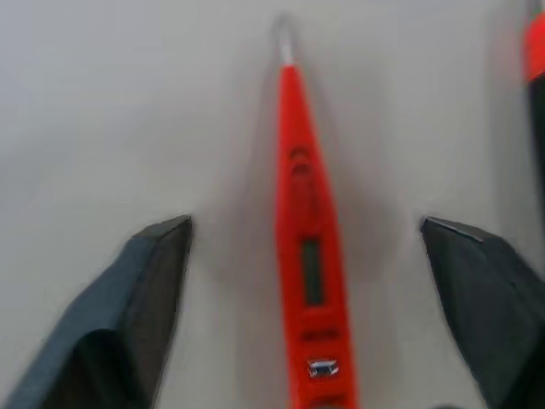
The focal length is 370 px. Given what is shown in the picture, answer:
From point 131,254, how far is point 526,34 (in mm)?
126

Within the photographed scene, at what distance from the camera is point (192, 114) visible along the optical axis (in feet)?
0.343

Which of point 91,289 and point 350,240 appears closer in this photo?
point 91,289

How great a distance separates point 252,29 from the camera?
107 mm

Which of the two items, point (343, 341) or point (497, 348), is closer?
point (497, 348)

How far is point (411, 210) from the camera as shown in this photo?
10.3 cm

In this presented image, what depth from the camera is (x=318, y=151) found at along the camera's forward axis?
0.321 ft

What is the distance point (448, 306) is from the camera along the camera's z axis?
3.35 inches

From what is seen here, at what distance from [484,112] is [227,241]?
0.084 meters

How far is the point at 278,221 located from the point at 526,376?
61 mm

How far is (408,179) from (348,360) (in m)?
0.052

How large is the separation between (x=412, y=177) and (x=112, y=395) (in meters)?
0.090

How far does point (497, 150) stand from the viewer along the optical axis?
0.105 metres

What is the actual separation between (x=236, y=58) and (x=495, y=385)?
101 millimetres

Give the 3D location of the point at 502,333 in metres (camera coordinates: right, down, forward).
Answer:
(0.043, 0.024, 0.066)

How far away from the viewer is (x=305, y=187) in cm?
9.5

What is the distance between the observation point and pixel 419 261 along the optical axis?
3.99 inches

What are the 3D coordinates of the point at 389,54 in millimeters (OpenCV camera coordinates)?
(35, -45, 107)

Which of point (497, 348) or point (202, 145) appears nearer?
point (497, 348)

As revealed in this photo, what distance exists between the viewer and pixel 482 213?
0.336 ft

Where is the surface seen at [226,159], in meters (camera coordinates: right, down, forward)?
(-0.013, -0.013, 0.104)
